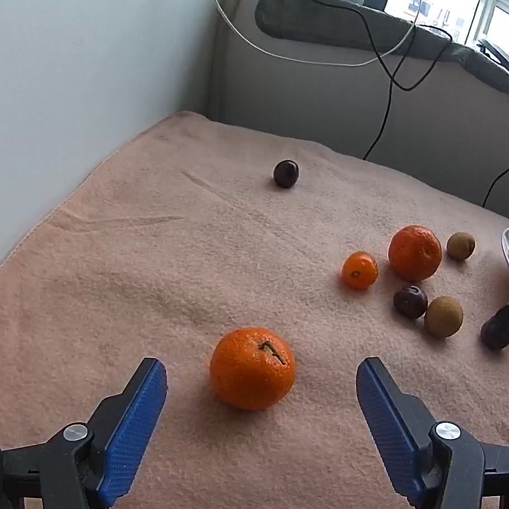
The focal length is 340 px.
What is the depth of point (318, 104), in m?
0.471
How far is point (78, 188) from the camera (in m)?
0.225
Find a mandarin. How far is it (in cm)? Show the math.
Position in the image: (252, 369)
Edges: (209, 368), (295, 368)
Size in the image = 295 - 209 = 86 px
True size ≈ 3.6 cm
Distance = focal length * true size / size in the image = 340 * 3.6 / 86 = 14.2 cm
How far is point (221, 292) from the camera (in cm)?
19.3
